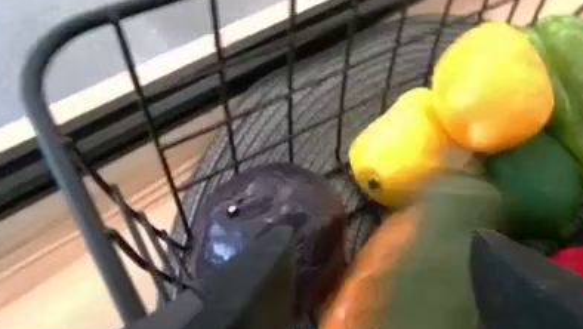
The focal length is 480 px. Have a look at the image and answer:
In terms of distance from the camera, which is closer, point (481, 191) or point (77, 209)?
point (77, 209)

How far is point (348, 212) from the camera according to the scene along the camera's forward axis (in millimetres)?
245

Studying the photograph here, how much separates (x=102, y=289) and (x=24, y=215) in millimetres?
52

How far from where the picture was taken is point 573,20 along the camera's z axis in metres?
0.233

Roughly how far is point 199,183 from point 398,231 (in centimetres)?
10.7

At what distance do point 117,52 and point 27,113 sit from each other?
124.2 cm

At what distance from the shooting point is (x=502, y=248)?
0.089 meters

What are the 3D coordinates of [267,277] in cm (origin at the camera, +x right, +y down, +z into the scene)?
(-0.4, 1.8, 7.9)

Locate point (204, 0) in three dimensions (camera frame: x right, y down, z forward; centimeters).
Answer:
(-23.7, -45.6, 137.5)

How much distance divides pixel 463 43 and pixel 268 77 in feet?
0.361

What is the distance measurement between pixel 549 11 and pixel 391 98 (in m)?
0.159

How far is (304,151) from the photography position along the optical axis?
25.9 cm

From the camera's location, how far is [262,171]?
0.200 meters

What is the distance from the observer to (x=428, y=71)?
0.288 m

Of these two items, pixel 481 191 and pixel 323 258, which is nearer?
pixel 481 191

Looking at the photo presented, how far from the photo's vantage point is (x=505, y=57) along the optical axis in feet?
0.645

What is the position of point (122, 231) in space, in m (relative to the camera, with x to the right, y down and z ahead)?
(-0.079, 0.032, 0.236)

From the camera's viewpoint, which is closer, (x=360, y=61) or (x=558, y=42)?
(x=558, y=42)

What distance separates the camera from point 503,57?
197mm

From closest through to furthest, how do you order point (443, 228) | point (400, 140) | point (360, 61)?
point (443, 228) < point (400, 140) < point (360, 61)

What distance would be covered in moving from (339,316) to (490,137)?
0.318 ft

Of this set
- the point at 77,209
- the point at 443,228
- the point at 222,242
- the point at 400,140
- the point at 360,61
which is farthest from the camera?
the point at 360,61

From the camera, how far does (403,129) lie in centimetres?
21.9
